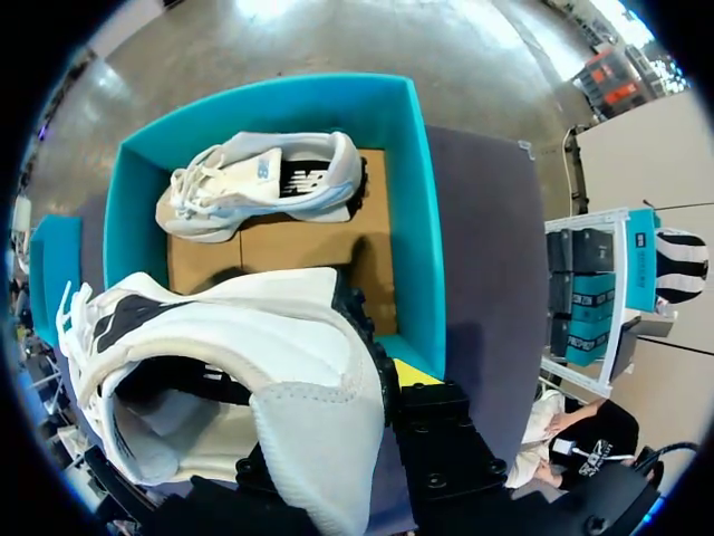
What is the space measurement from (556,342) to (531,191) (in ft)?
3.54

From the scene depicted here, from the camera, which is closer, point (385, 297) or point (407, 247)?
point (407, 247)

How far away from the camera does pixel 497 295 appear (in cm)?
35.0

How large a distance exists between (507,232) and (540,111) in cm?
204.8

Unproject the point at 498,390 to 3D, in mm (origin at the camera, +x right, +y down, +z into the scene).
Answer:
(239, 220, 361)

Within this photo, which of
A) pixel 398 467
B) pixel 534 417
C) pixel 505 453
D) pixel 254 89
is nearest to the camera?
pixel 254 89

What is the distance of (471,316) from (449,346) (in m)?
0.06

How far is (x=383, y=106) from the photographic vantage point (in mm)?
213

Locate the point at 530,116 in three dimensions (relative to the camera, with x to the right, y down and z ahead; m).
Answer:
(1.274, -1.271, 1.246)

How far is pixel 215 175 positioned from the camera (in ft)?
0.66

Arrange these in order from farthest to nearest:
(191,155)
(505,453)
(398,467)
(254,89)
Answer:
1. (505,453)
2. (398,467)
3. (191,155)
4. (254,89)

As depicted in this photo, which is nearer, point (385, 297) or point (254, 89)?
point (254, 89)

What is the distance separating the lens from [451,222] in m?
0.34

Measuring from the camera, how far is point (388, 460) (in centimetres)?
33.4

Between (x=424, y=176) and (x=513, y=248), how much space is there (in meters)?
0.27

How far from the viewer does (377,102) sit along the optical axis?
0.21 meters

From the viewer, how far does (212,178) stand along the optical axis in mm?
203

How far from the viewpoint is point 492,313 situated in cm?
35.0

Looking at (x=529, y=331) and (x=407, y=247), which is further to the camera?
(x=529, y=331)

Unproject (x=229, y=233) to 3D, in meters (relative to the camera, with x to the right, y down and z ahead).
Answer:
(-0.188, -0.053, 0.265)

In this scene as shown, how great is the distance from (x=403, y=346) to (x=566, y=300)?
1161 mm

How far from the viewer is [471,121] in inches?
45.53

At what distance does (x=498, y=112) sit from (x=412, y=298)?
5.658 ft
